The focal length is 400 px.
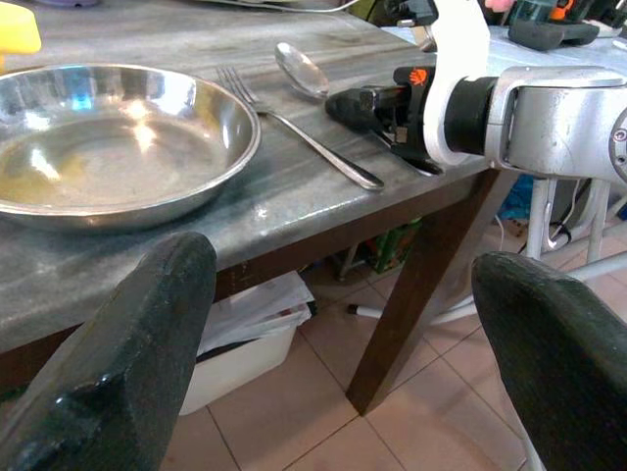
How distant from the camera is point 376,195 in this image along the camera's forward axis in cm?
26.0

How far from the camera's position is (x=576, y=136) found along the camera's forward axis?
0.196 m

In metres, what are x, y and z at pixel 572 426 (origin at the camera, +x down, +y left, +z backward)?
(0.032, -0.043, -0.065)

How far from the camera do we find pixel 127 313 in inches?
2.52

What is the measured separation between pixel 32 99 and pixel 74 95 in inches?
0.93

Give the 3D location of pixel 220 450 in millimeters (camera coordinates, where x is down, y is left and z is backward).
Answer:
(435, 192, -778)

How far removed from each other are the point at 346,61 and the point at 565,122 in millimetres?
310

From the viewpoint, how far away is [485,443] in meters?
0.874

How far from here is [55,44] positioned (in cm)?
35.3

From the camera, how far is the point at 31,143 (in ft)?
0.745

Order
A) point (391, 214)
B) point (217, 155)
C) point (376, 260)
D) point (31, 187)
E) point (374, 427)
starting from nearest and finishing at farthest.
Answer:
point (31, 187), point (217, 155), point (391, 214), point (374, 427), point (376, 260)

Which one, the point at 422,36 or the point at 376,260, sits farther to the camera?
the point at 376,260

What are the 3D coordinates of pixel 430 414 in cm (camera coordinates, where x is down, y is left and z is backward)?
(41.7, -26.2, -89.8)

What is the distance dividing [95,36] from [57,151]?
22.0cm

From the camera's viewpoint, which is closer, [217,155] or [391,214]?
[217,155]

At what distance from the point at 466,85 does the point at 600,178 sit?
88 mm

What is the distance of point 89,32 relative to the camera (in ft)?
1.280

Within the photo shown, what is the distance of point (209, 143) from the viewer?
0.256m

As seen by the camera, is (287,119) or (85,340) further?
(287,119)

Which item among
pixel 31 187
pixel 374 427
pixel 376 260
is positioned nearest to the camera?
pixel 31 187

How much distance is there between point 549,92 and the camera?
198 millimetres

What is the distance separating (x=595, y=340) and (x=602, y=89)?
0.570ft

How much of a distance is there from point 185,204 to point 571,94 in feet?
0.644
